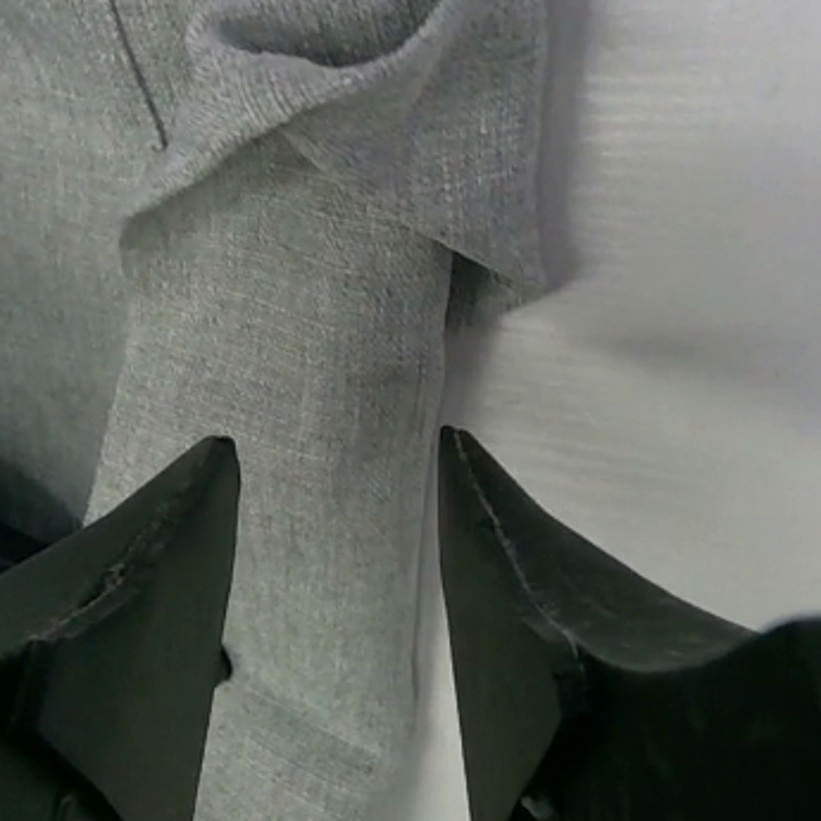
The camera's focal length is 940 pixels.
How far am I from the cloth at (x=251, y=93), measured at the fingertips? 0.057 metres
